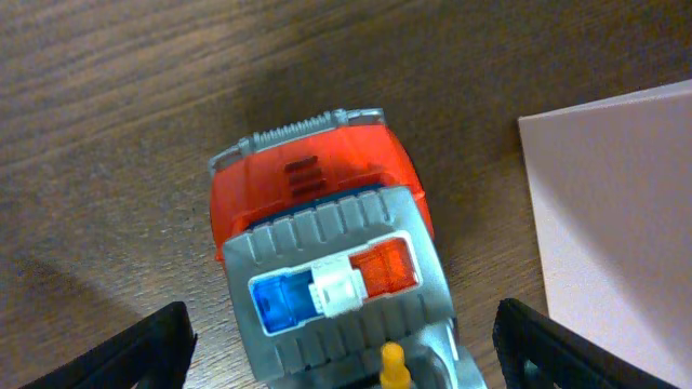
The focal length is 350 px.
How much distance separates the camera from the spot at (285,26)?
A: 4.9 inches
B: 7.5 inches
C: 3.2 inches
A: 4.9 inches
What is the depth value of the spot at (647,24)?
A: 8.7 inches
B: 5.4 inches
B: 5.4 inches
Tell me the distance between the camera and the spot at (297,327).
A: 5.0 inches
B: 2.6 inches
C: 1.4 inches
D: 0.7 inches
B: 2.6 inches
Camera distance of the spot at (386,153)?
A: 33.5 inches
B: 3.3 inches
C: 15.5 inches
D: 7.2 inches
B: 3.3 inches
